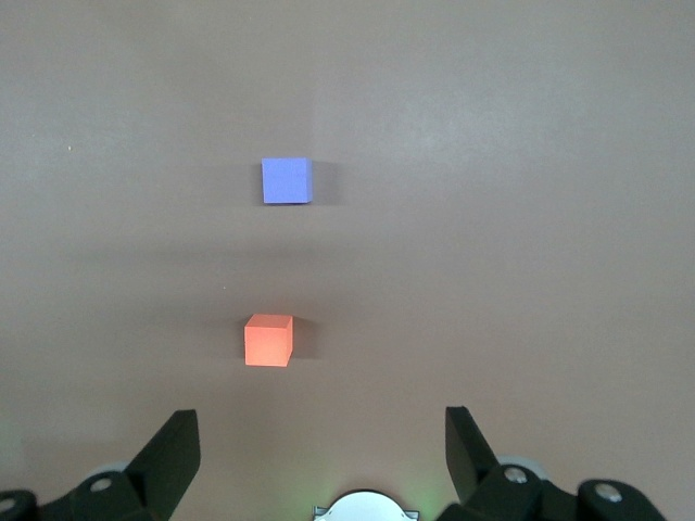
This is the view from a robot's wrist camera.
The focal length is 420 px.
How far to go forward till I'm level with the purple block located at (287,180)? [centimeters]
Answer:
41.9 cm.
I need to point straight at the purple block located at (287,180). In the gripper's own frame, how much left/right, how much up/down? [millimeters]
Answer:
70 mm left, 122 mm up.
